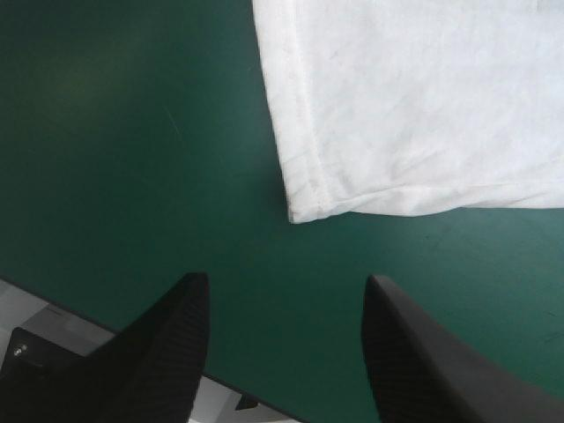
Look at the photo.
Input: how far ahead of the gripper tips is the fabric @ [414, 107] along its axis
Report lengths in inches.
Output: In the gripper's forward direction, the gap from the tips to the fabric @ [414, 107] measures 3 in.
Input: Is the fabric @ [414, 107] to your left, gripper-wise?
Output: No
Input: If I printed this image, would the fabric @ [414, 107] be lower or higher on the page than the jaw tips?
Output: The fabric @ [414, 107] is higher in the image.
